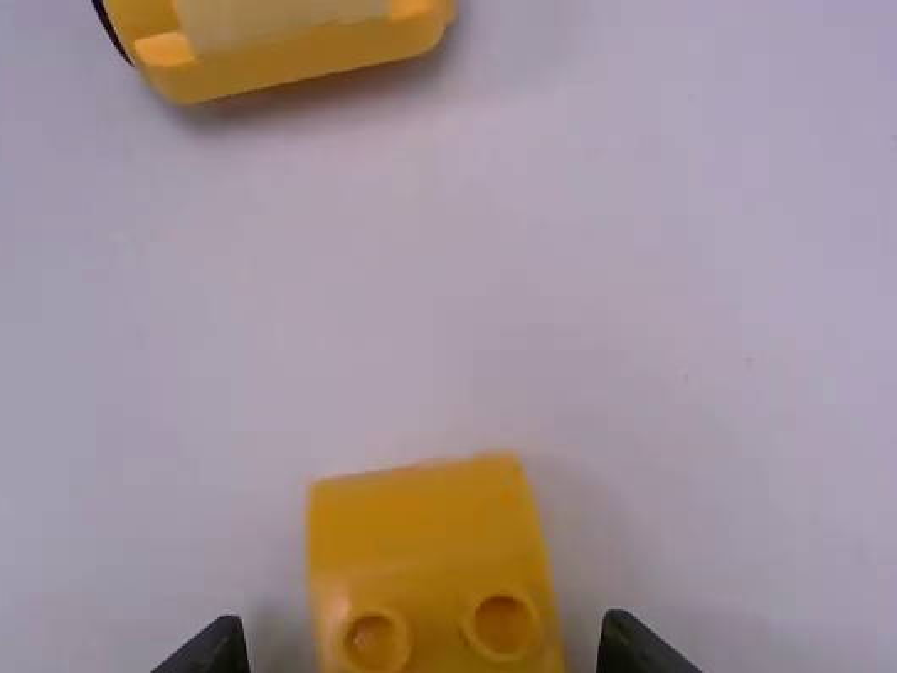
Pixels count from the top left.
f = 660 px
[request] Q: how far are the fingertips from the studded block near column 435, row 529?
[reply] 2.2 cm.
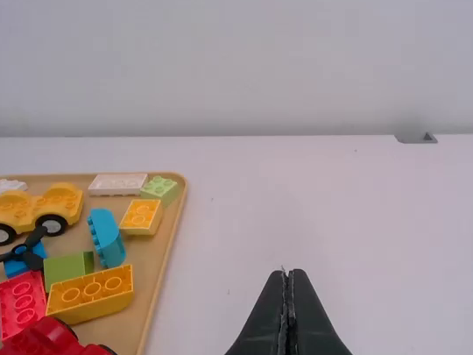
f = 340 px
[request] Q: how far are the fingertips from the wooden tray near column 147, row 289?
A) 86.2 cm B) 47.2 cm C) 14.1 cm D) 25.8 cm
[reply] D
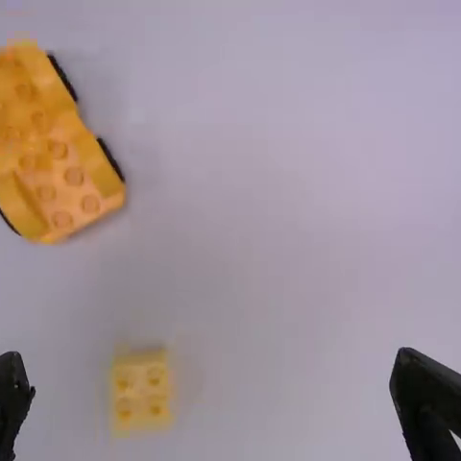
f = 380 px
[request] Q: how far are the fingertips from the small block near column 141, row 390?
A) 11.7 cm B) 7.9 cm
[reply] A
